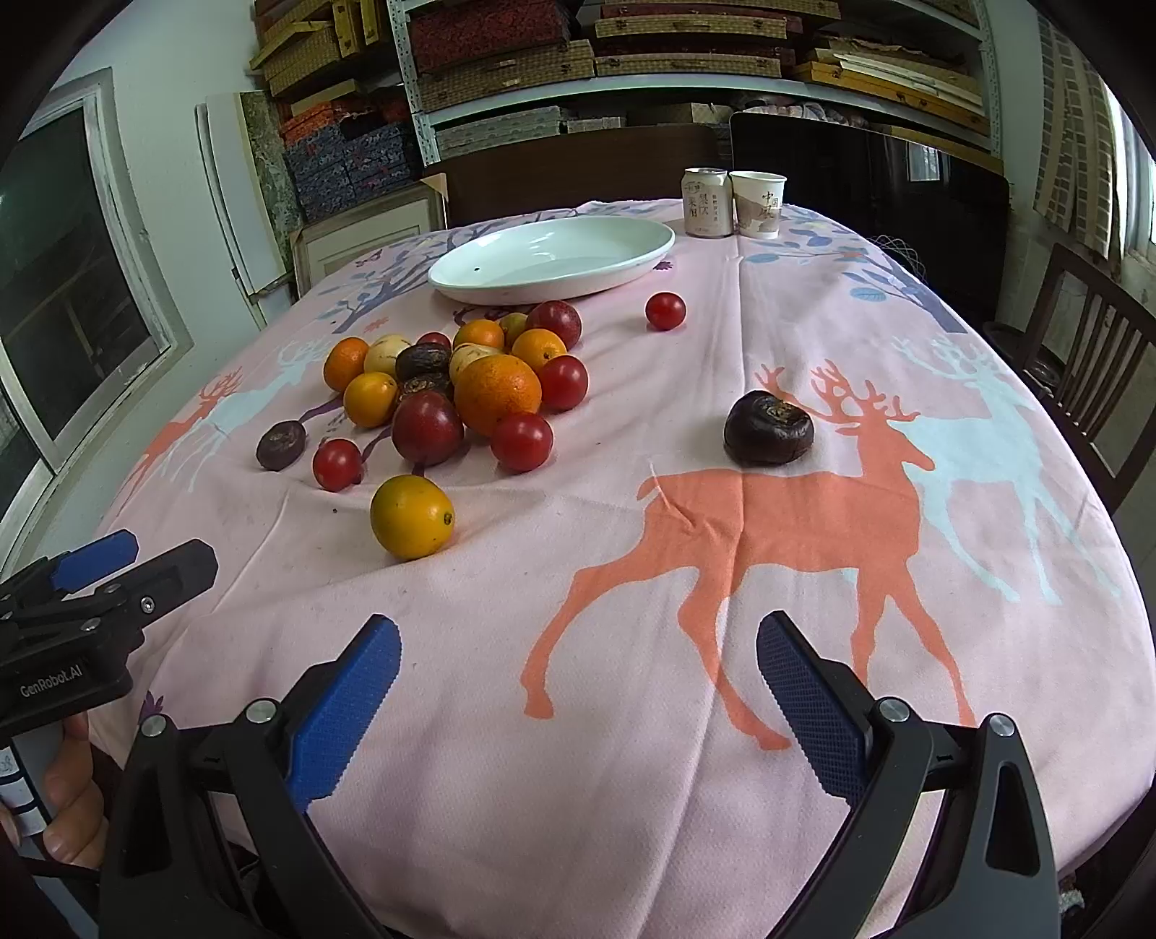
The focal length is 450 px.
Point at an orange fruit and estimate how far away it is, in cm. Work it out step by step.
Location: (495, 386)
Endpoints: (458, 410), (533, 372)
Size in pixels = √((533 - 458)² + (410 - 372)²) = 84 px
True size ≈ 4.4 cm
Depth = focal length · true size / size in pixels = 450 · 4.4 / 84 = 23.6 cm
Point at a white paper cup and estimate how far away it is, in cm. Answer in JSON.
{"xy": [756, 191], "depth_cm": 40.8}
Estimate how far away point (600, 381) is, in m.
0.273
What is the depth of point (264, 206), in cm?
104.4
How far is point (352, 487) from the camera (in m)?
0.234
